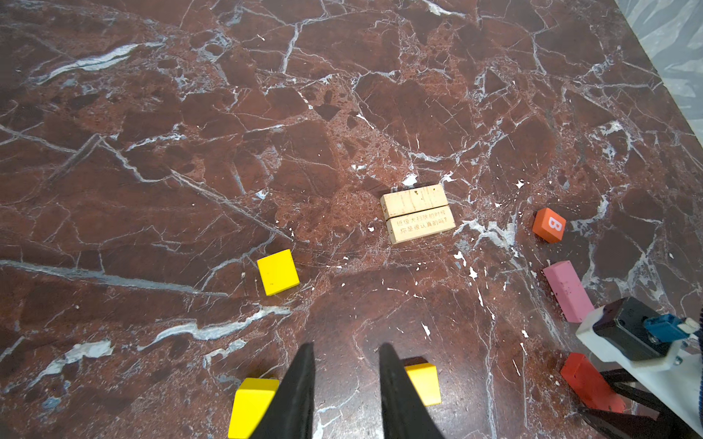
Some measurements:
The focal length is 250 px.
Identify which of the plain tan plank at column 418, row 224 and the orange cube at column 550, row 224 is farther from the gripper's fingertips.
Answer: the orange cube
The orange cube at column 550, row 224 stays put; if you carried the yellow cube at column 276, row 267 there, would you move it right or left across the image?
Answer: right
